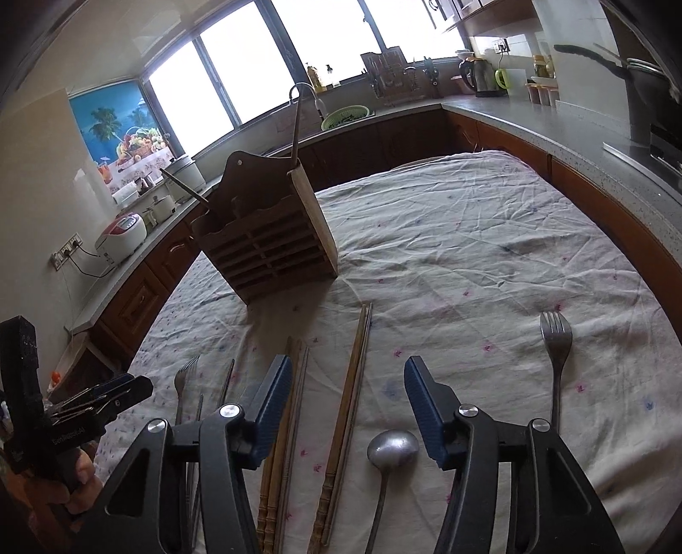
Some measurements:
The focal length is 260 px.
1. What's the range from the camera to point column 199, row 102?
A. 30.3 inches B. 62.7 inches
B
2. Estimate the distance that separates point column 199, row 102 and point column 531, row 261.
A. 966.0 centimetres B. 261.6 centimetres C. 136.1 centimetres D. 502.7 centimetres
B
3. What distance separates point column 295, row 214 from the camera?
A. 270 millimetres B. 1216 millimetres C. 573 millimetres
A
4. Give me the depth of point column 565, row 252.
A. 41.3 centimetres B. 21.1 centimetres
B
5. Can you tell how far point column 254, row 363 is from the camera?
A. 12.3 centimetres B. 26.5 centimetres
B
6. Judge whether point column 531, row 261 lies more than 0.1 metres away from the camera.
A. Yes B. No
A
